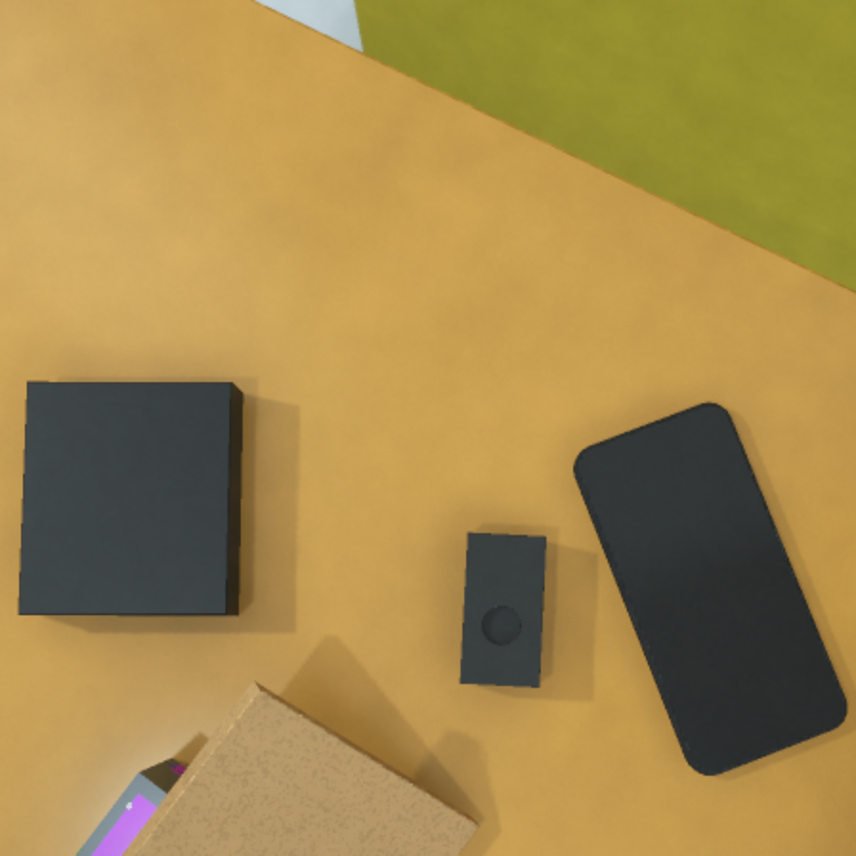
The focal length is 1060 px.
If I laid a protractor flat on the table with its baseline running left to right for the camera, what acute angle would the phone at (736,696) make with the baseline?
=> 69°
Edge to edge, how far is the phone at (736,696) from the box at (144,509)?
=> 0.140 m
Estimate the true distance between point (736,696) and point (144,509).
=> 0.251 m
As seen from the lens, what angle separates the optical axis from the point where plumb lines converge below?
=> 11°
